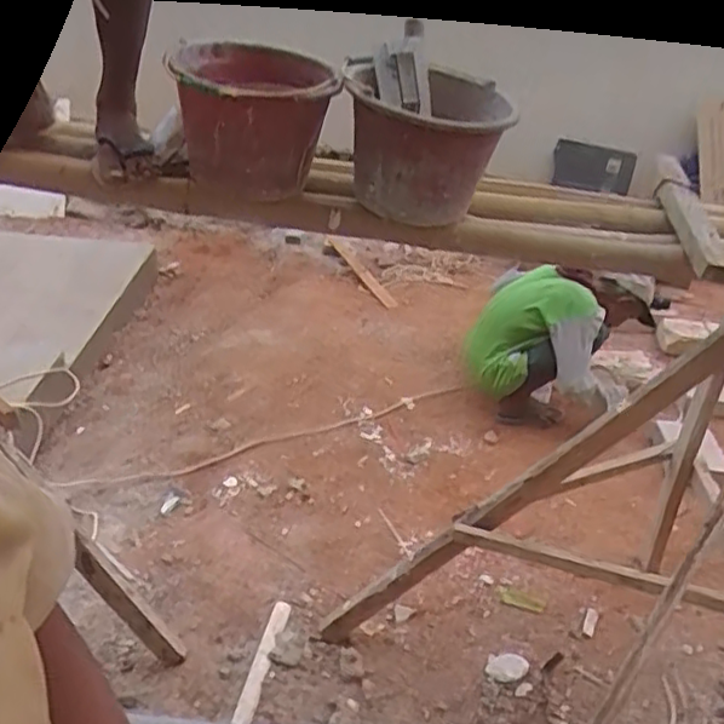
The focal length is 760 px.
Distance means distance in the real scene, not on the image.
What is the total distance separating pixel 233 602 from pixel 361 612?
1.274 feet

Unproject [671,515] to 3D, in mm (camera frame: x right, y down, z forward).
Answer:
(966, 478, 2366)

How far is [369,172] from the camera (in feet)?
4.12

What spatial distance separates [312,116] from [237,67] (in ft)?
0.49

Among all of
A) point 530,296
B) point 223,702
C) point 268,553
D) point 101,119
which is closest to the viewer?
point 101,119

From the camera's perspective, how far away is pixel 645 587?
1.75 m

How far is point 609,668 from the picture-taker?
6.419 feet

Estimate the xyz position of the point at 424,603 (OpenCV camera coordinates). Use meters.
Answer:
(0.180, 0.698, 2.191)

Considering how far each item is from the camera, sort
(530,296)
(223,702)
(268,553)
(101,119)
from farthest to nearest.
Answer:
(530,296) > (268,553) > (223,702) > (101,119)

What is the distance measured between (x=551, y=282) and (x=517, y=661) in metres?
1.22

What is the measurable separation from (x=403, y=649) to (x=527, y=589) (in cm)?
42.9

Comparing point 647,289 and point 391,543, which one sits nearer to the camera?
point 391,543

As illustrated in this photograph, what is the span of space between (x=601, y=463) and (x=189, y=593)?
128.0cm

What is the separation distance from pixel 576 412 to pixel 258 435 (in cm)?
118.4

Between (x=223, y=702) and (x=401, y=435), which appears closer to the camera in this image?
(x=223, y=702)

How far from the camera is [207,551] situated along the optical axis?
92.67 inches

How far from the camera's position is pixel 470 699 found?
1903 millimetres

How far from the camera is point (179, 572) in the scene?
7.486ft

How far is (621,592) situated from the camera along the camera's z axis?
6.817 ft

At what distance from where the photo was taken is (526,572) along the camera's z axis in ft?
7.39

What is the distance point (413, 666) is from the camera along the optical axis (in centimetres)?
198.3

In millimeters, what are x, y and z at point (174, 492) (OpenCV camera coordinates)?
(-656, 457, 2659)

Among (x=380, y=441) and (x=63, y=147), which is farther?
(x=380, y=441)
